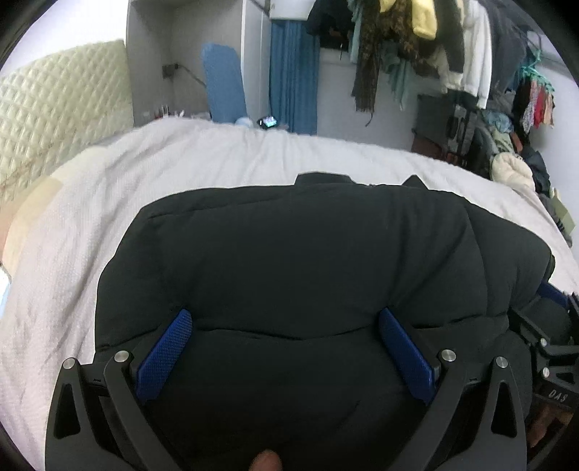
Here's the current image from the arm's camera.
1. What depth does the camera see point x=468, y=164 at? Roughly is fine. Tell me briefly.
Seen from the camera, point x=468, y=164 lies at a depth of 124 cm.
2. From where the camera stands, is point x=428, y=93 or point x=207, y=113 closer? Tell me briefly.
Comparing how far point x=428, y=93 and point x=207, y=113 are from the camera, the nearer is point x=207, y=113.
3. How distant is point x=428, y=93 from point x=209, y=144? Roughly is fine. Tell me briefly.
The distance from point x=209, y=144 to point x=428, y=93 is 206 cm.
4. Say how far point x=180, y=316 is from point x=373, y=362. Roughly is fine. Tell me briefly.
A string stretched from point x=180, y=316 to point x=373, y=362 would measure 9 cm.
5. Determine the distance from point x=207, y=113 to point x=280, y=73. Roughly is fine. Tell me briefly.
The real-world distance between point x=207, y=113 and point x=280, y=73 is approximately 84 cm.
